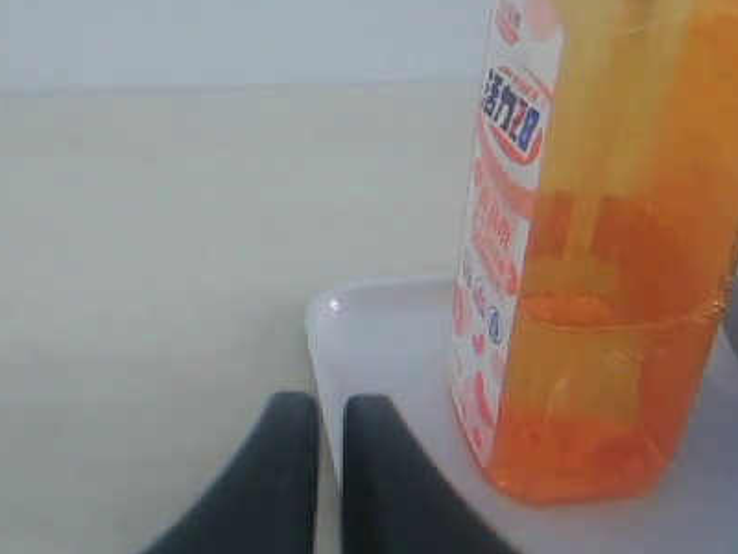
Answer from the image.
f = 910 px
Query: What distance separates pixel 58,292 from the camera? Roughly is fine.
Result: 46 cm or so.
Query: Distance of pixel 397,172 relative to pixel 626,294? Roughly is fine.
Result: Straight line: 30 cm.
Query: How far does pixel 397,172 lie from the point of view of this shot? Roughly is fine.
Result: Roughly 58 cm.
Query: Range to pixel 71,89? Roughly is fine.
Result: Estimated at 67 cm.
